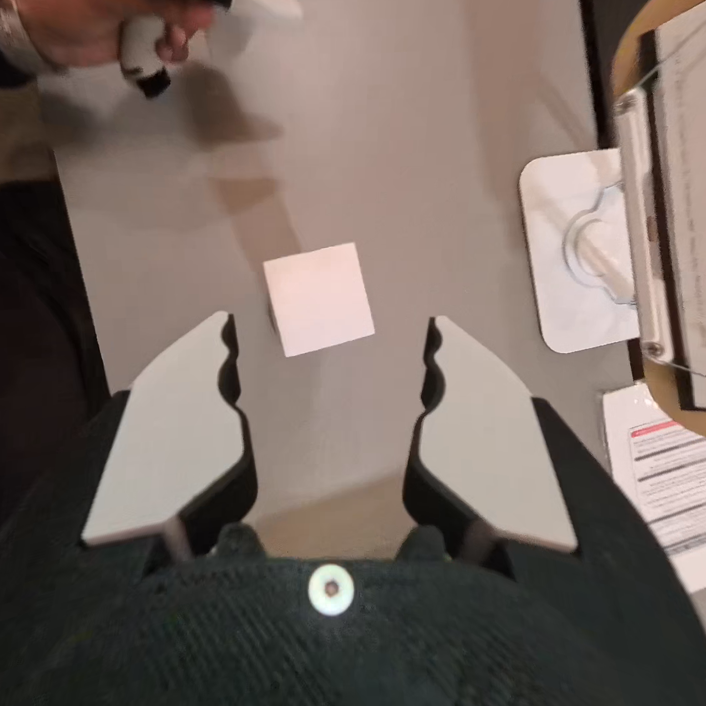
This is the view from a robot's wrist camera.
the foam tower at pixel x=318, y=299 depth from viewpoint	18.6 centimetres
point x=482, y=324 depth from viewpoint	42.5 centimetres
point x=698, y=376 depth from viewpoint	29.2 centimetres
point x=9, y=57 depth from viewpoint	23.8 centimetres
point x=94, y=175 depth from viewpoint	32.5 centimetres
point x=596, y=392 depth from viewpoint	46.5 centimetres
